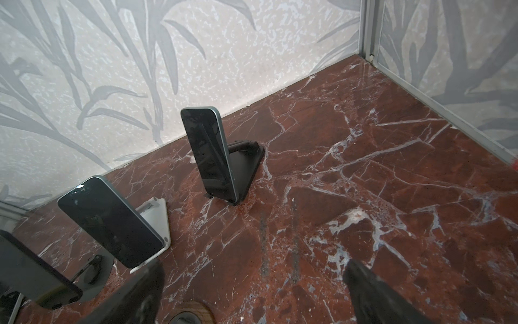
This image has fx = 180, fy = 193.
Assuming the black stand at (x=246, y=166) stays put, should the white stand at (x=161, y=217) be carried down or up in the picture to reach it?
up
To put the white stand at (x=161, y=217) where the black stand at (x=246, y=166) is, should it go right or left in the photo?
right
